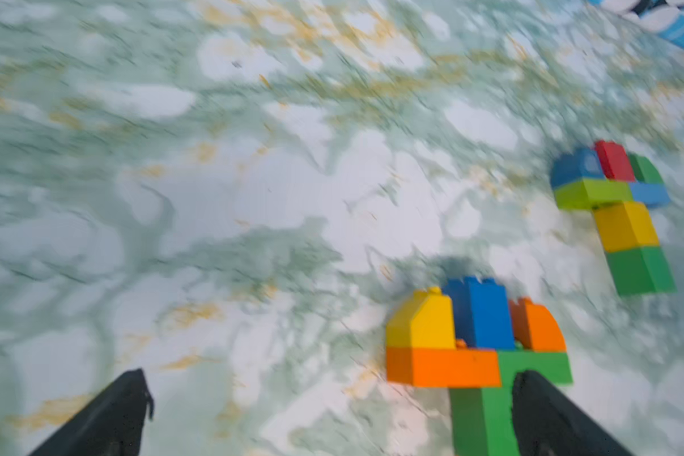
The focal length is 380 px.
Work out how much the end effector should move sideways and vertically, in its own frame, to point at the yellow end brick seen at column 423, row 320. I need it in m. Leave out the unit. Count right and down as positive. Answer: 0.064, 0.094
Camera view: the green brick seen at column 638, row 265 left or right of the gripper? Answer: right
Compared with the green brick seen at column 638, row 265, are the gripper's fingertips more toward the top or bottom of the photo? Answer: bottom
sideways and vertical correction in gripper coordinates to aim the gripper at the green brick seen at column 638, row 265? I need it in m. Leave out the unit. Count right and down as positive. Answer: 0.281, 0.131
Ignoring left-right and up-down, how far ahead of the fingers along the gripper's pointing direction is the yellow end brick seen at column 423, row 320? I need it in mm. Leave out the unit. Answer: 111
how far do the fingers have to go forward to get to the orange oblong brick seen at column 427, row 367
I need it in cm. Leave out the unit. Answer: 9.3
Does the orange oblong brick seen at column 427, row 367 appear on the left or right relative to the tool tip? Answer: right
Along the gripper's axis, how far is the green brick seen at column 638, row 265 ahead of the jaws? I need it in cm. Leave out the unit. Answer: 20.5
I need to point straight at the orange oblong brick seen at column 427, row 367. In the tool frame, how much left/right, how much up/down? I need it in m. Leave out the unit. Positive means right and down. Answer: 0.063, 0.110
